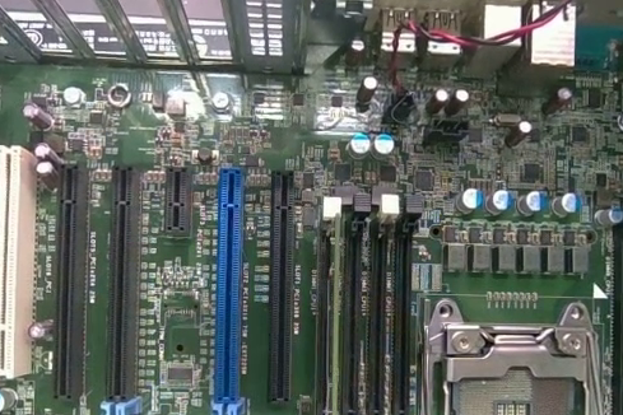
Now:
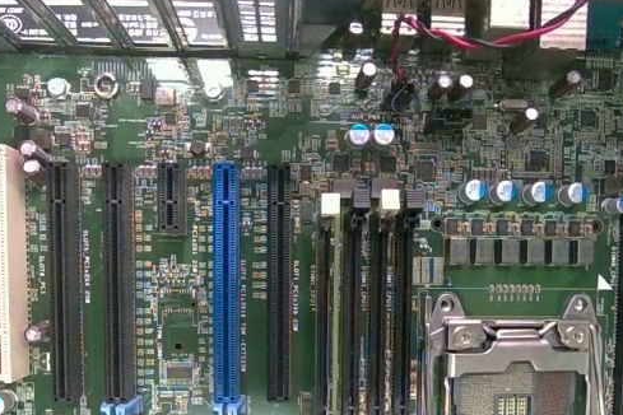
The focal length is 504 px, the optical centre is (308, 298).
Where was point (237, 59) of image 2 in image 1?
[245, 73]
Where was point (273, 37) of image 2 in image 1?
[279, 51]
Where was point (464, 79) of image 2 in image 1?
[460, 94]
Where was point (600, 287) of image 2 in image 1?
[596, 295]
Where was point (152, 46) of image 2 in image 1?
[164, 59]
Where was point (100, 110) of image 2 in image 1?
[112, 118]
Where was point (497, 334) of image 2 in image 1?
[495, 339]
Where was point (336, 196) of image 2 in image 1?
[338, 200]
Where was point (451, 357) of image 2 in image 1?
[450, 361]
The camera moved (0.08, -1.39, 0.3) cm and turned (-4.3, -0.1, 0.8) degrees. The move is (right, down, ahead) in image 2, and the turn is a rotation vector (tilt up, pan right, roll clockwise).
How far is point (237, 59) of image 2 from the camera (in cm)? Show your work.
Same point in image 1: (245, 73)
Lens distortion: small
Corrected for the turn = (245, 73) rotated by (4.3, 0.1, -0.8) degrees = (240, 27)
Shift in y = 27 - 59 = -32 px
Pixels from centre = 27 - 298 = -271 px
Depth = (focal length · move down - pixels from centre · move ahead) / shift = (504 · (-1.39) - (-271) · 0.3) / (-32) = (-700.56 - (-81.3)) / (-32) = -619.26 / (-32) = 19.4 cm
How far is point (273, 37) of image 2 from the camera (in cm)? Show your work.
Same point in image 1: (279, 51)
Lens distortion: small
Corrected for the turn = (279, 51) rotated by (4.3, 0.1, -0.8) degrees = (275, 3)
Shift in y = 3 - 37 = -34 px
Pixels from centre = 3 - 298 = -295 px
Depth = (focal length · move down - pixels from centre · move ahead) / shift = (504 · (-1.39) - (-295) · 0.3) / (-34) = (-700.56 - (-88.5)) / (-34) = -612.06 / (-34) = 18.0 cm
